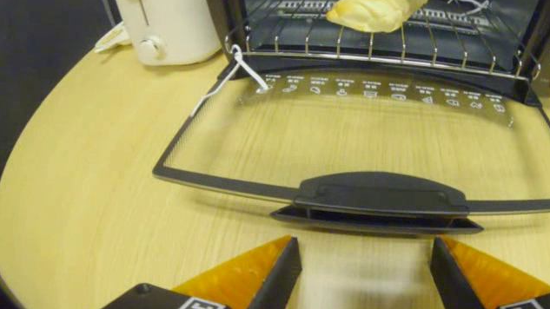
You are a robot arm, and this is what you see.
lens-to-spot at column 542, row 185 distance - 128 mm
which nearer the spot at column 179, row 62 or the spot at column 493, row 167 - the spot at column 493, row 167
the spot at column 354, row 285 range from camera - 133 mm
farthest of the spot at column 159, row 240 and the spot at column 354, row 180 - the spot at column 159, row 240
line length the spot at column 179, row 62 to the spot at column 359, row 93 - 194 mm
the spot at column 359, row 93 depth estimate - 216 mm
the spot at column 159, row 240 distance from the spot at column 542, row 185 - 267 mm
